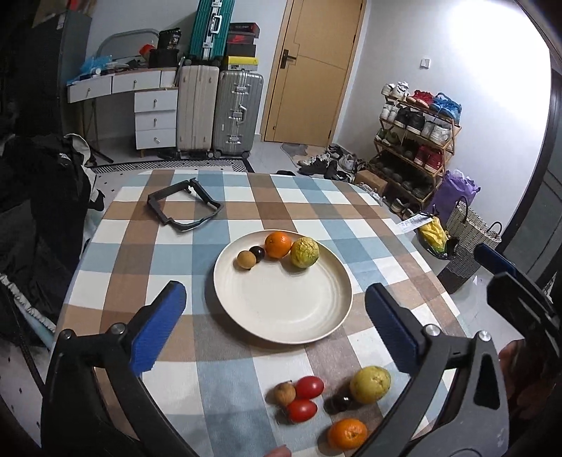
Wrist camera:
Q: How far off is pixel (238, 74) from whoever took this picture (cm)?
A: 135.3 centimetres.
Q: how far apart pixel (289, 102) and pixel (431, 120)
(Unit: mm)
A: 1498 millimetres.
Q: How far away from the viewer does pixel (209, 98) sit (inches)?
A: 55.3 inches.
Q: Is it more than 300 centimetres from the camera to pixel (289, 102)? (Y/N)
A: N.
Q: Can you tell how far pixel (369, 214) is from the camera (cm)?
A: 53.6 centimetres.
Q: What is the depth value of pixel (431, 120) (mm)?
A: 1154 millimetres.
